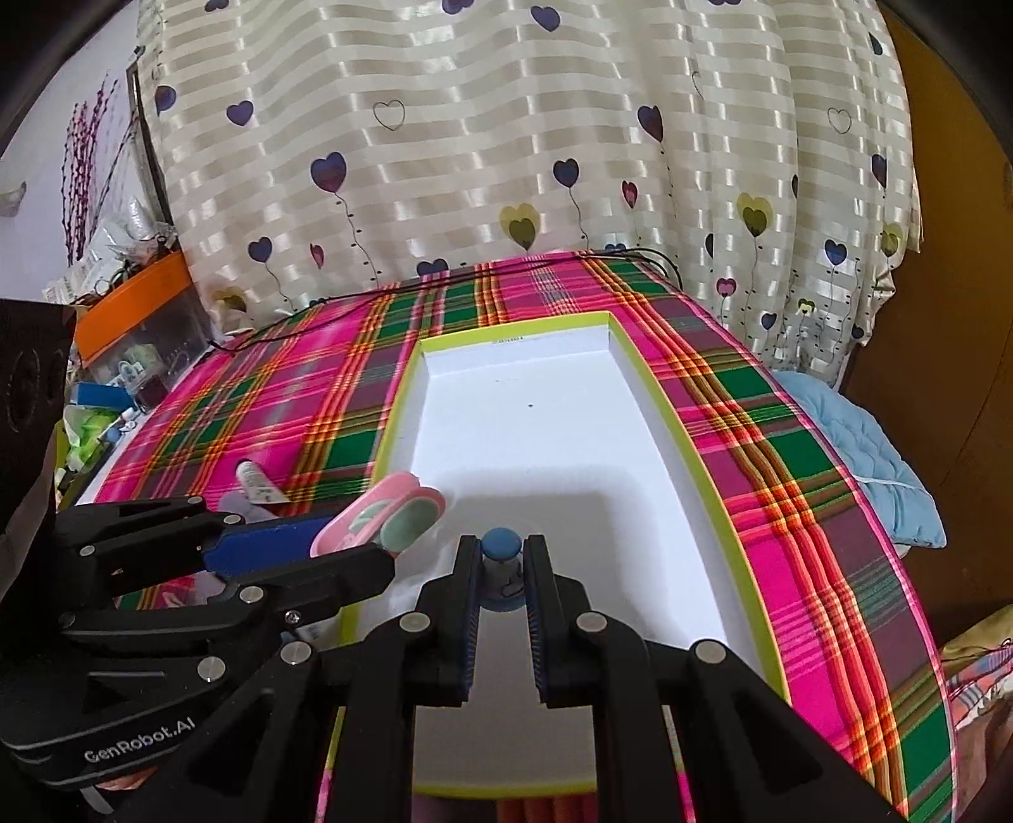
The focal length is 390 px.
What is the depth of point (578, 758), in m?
0.10
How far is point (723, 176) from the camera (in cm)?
43.4
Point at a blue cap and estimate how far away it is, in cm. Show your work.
Position in the image: (501, 544)
Endpoints: (481, 544), (522, 544)
Apparent size = 522 - 481 = 41 px
Physical size ≈ 1.3 cm
Depth = focal length · physical size / apparent size = 390 · 1.3 / 41 = 12.4 cm
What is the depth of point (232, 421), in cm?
33.3
